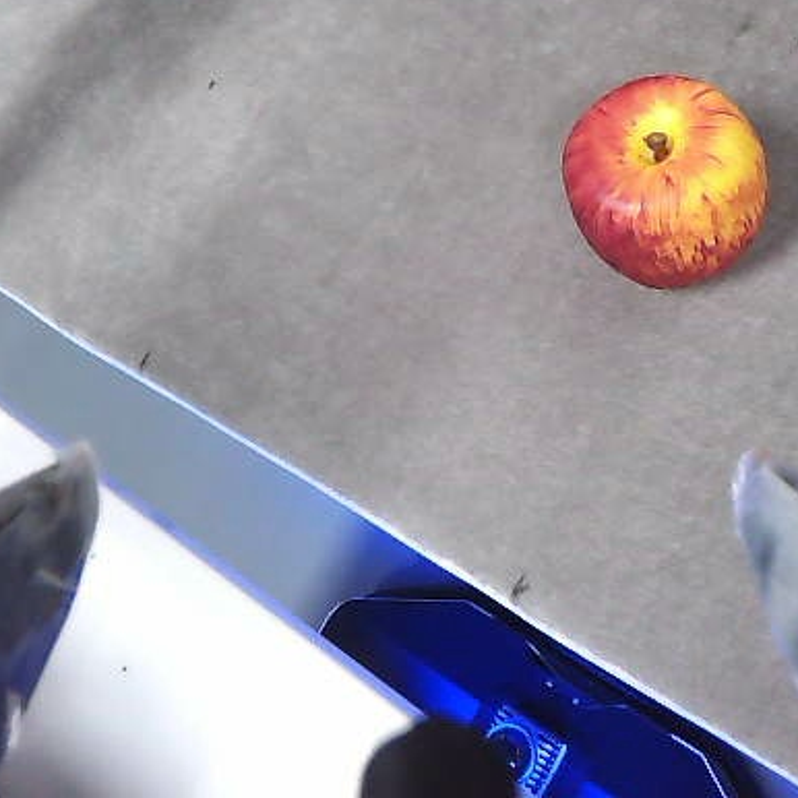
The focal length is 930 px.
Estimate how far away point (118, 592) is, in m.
0.41
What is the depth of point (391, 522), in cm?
37.6
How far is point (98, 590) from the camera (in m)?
0.41
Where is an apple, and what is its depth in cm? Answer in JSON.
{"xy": [666, 178], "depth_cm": 31.2}
